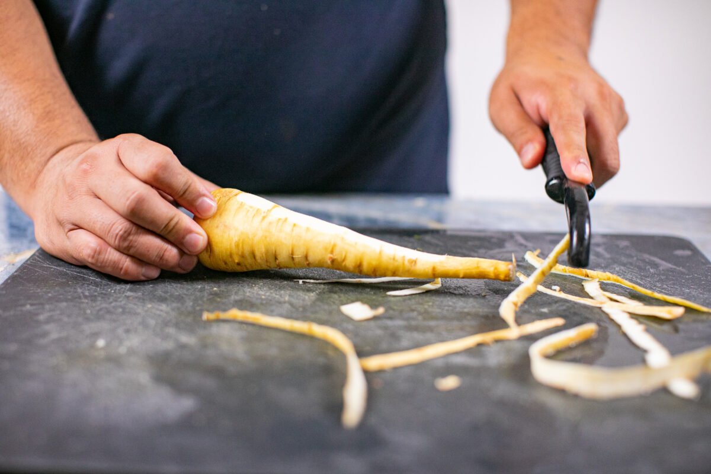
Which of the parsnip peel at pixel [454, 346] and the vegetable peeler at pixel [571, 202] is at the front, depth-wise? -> The parsnip peel.
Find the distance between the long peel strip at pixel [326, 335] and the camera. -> 48.4 cm.
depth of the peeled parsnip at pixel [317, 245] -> 59.1 cm.
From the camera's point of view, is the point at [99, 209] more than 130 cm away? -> No.
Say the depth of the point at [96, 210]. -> 57.0 cm.
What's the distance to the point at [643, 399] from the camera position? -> 43.1 cm.
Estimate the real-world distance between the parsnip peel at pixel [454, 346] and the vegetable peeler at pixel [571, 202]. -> 16.8 cm.
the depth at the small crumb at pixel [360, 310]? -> 53.0 cm.
